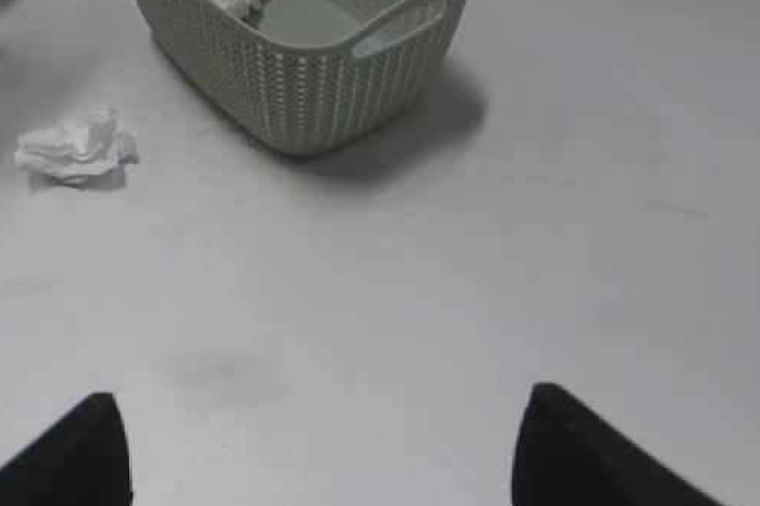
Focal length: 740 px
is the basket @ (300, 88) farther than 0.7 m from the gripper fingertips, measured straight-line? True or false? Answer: False
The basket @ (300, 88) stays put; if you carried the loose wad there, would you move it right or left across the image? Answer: Right
